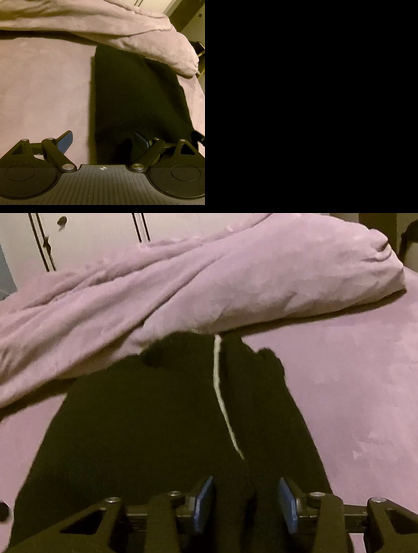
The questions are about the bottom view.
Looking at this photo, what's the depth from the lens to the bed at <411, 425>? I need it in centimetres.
22.3 centimetres

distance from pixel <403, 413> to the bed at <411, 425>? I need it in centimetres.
1.9 centimetres

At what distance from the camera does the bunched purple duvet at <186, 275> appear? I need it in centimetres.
50.9 centimetres

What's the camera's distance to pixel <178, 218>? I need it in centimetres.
171.4 centimetres

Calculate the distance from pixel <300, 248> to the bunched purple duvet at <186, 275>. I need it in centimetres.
21.4 centimetres

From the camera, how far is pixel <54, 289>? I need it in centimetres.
76.8 centimetres

